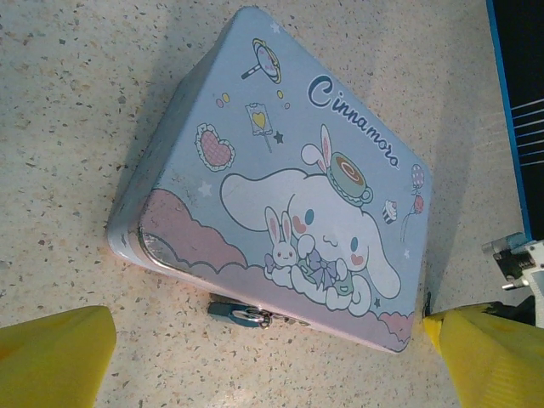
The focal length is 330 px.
> what is distance of the spot at pixel (4, 104) to the camera
Round it. Reply in plain English.
Close to 15 centimetres.
> what is distance of the spot at pixel (172, 232) to the camera
Round it. Reply in plain English.
Close to 12 centimetres.
> what is distance of the spot at pixel (475, 388) to the camera
Round it. Reply in plain English.
Close to 8 centimetres.
